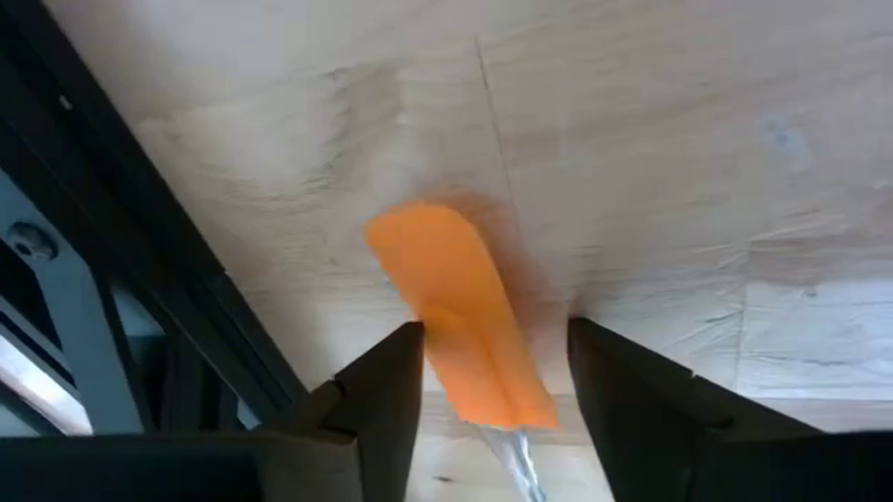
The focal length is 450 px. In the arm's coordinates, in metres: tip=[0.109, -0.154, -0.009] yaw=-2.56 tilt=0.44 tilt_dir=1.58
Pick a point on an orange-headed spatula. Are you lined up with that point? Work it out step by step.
Orange-headed spatula: pixel (454, 314)
Where the gripper would land: (491, 334)
Gap right in the picture ≈ -0.010 m
Gap up in the picture ≈ 0.005 m
Picture right, in the arm's axes = (cos(yaw), sin(yaw)) = (cos(-2.56), sin(-2.56)) = (-0.836, -0.549)
Picture up, in the arm's axes = (-sin(yaw), cos(yaw)) = (0.549, -0.836)
Move = gap right × picture right + gap up × picture up = -0.010 × (-0.836, -0.549) + 0.005 × (0.549, -0.836) = (0.011, 0.001) m
New position = tip + move = (0.109, -0.154) + (0.011, 0.001) = (0.120, -0.153) m
Distance to move = √(0.011² + 0.001²) = 0.011 m
Lined up (within 0.02 m)? 0.011 < 0.02, so yes
